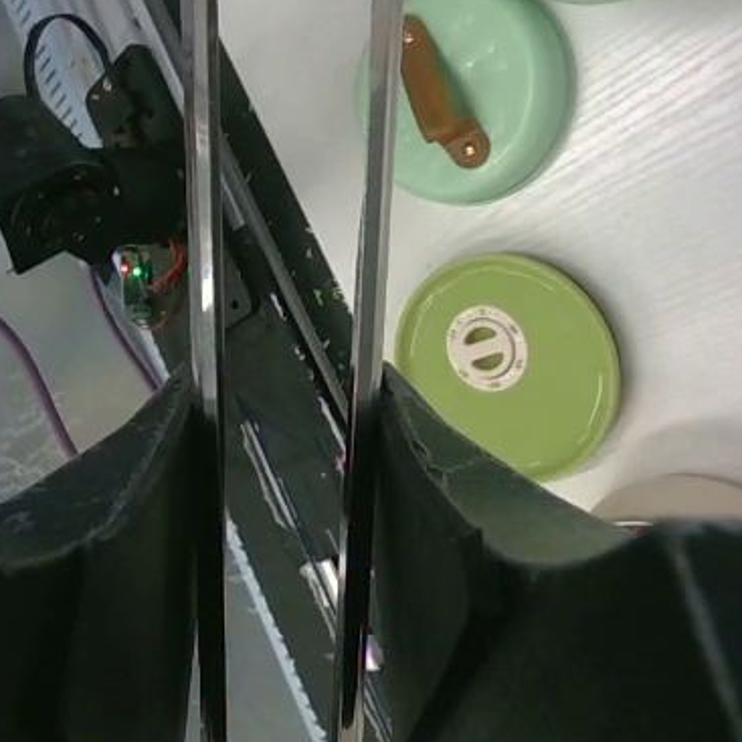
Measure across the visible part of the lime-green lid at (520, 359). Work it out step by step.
True size ≈ 11.0 cm
Edges: (421, 287), (611, 425)
Size in pixels = √((611 - 421)² + (425 - 287)²) = 235 px
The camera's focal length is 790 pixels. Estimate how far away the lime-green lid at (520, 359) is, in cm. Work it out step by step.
Depth = focal length × true size / size in pixels = 790 × 11.0 / 235 = 37.0 cm
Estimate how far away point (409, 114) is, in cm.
38.2
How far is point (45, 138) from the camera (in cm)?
41.4
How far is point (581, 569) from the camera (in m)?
0.042
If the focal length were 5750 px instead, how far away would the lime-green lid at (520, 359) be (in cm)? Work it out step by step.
Depth = focal length × true size / size in pixels = 5750 × 11.0 / 235 = 269.1 cm
